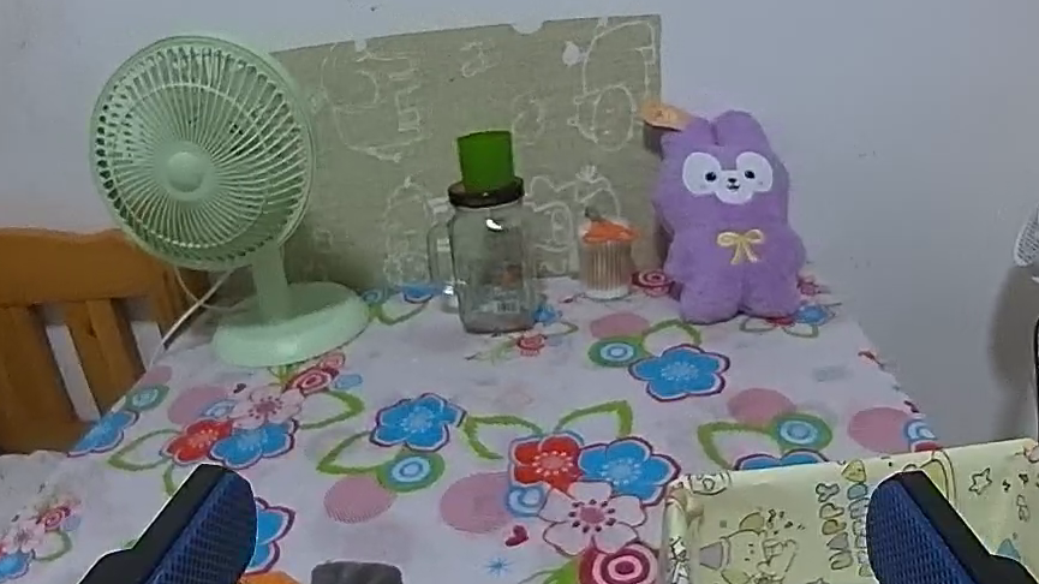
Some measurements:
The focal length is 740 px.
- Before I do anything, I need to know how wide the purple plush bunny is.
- The purple plush bunny is approximately 12.1 cm in width.
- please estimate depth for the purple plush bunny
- Relative to the camera, the purple plush bunny sits at a depth of 69.0 cm.
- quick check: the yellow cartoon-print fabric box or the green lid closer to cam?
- Looking at the yellow cartoon-print fabric box and the green lid, the camera sits closer to the yellow cartoon-print fabric box.
